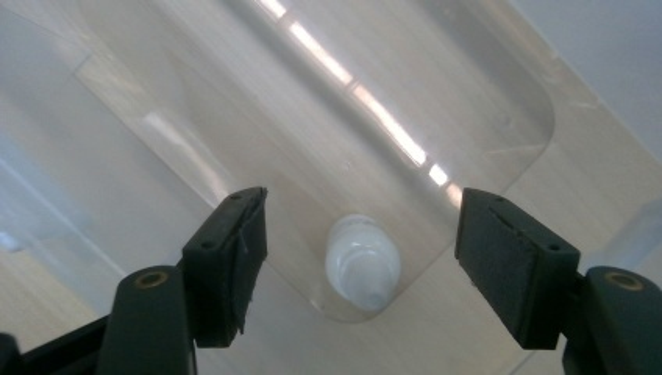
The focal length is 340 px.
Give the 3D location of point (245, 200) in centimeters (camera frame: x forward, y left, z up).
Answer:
(9.3, 2.3, -0.4)

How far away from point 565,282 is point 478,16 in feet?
0.535

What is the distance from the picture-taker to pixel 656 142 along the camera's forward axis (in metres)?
0.190

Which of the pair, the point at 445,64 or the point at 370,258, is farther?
the point at 445,64

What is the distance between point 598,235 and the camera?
0.635 feet

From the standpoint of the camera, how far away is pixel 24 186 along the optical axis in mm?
184

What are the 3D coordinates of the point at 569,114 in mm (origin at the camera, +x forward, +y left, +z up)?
(188, -133, 40)

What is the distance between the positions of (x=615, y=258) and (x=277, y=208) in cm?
19.7

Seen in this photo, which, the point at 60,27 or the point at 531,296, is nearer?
the point at 531,296

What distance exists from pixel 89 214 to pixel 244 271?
0.502 ft

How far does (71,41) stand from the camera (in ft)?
0.585

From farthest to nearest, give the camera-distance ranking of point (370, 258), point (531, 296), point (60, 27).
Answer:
point (60, 27) → point (370, 258) → point (531, 296)

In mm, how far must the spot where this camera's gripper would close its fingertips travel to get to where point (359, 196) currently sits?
76

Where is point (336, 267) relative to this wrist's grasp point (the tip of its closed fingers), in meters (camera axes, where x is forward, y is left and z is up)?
(0.022, 0.006, -0.025)

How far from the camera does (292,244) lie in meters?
0.189

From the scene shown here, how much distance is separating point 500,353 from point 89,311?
0.778 ft

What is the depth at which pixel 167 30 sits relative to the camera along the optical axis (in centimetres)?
17.9

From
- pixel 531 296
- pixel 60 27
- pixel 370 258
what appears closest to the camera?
pixel 531 296

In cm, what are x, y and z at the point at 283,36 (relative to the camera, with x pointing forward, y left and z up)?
(18.1, 2.5, 8.0)

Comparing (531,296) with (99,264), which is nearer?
(531,296)

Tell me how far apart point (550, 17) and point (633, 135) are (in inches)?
3.19

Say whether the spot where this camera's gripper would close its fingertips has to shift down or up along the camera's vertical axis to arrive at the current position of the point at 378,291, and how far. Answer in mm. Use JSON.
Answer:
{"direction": "down", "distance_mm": 30}

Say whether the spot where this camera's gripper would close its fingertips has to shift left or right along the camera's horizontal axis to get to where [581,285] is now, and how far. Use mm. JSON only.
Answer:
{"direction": "right", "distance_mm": 41}

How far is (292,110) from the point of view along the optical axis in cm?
18.4

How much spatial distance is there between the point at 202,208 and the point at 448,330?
0.157 meters

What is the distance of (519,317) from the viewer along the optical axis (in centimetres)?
7.3

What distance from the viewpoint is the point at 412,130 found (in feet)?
0.611
